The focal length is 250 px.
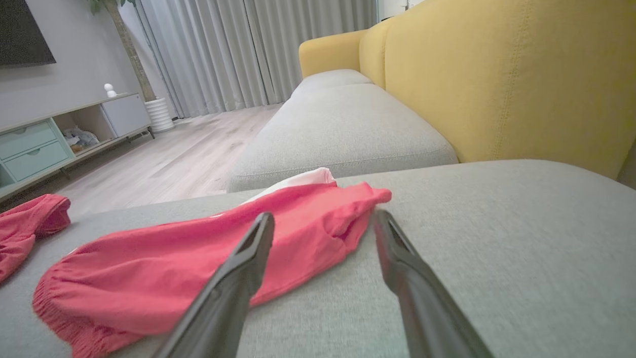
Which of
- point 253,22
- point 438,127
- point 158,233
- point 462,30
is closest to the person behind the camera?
point 158,233

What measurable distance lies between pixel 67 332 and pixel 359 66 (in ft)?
8.906

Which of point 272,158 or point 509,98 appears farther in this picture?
point 272,158

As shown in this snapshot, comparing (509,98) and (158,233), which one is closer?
(158,233)

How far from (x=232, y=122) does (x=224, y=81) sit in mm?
976

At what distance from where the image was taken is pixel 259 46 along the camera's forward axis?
3.281 metres

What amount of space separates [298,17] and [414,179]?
3.417 m

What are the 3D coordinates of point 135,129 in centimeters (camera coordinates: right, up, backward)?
(-180.1, 48.7, -248.9)

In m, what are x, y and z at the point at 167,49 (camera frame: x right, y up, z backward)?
(-1.945, 1.665, -3.321)

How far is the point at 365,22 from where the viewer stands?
3138 millimetres

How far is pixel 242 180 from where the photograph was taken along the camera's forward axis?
0.581 meters

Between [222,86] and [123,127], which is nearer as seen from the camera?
[123,127]

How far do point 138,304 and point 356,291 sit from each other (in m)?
0.161

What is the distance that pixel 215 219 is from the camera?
25.0 cm

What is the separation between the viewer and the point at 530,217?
0.805 feet

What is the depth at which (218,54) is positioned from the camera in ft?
10.925

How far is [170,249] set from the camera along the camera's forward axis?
22.7cm

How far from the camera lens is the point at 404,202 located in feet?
0.987

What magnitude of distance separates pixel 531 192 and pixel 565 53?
11.12 inches

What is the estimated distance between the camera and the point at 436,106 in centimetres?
70.2

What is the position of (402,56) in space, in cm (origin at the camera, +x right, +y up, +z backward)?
(34.6, 49.9, -105.0)

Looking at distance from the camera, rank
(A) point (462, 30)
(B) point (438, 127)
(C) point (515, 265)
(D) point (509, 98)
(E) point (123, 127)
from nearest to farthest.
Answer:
(C) point (515, 265)
(D) point (509, 98)
(A) point (462, 30)
(B) point (438, 127)
(E) point (123, 127)

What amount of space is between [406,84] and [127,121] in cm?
257.8
